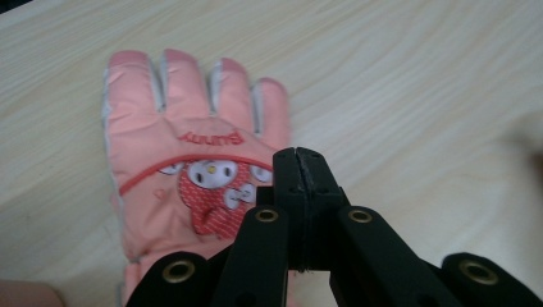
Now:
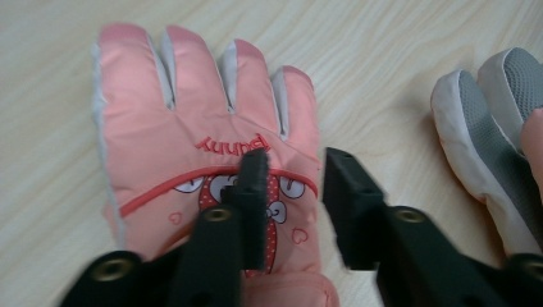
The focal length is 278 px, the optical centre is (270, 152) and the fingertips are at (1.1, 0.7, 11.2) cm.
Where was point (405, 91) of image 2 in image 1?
[516, 127]
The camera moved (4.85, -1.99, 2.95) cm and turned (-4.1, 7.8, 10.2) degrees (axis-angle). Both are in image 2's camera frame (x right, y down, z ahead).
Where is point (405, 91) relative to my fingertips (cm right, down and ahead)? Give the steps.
Match in image 1: (516, 127)
Lens distortion: small
Corrected for the turn = (516, 127) rotated by (4.1, -7.8, -10.2) degrees = (449, 74)
Shift in x = 449 - 405 = 44 px
Pixels from centre = 449 - 270 = 179 px
Depth = (focal length * move right - pixels from centre * move ahead) / shift = (278 * 4.85 - 179 * 2.95) / 44 = (1348.3 - 528.05) / 44 = 820.25 / 44 = 18.6 cm
Right of the camera ~ 9.2 cm
Down from the camera ~ -4.2 cm
Offset = (right, down, depth) - fingertips = (9.2, -4.2, 18.6) - (1.1, 0.7, 11.2) = (8.1, -4.9, 7.4) cm
Would the fingertips close on that exact spot? no
